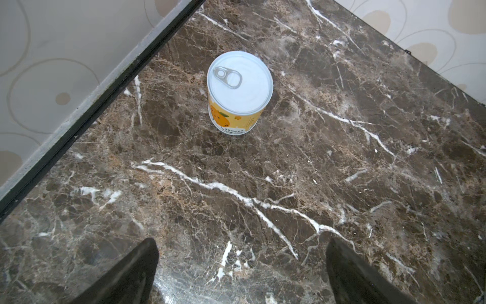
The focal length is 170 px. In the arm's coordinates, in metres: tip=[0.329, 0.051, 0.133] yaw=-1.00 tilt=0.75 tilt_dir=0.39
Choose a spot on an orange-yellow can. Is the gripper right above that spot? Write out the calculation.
Orange-yellow can: pixel (240, 82)
Where the gripper would land: (223, 223)
Error right in the image ≈ 0.011 m
Error up in the image ≈ 0.145 m
Image right, in the arm's axes = (cos(yaw), sin(yaw)) = (cos(-1.00), sin(-1.00)) = (0.540, -0.841)
Image up, in the arm's axes = (-sin(yaw), cos(yaw)) = (0.841, 0.540)
Move = error right × image right + error up × image up = 0.011 × (0.540, -0.841) + 0.145 × (0.841, 0.540) = (0.128, 0.069) m
Goal = tip + move = (0.329, 0.051) + (0.128, 0.069) = (0.457, 0.120) m
Distance to move = √(0.128² + 0.069²) = 0.145 m
Lined up (within 0.02 m)? 0.145 ≥ 0.02, so no
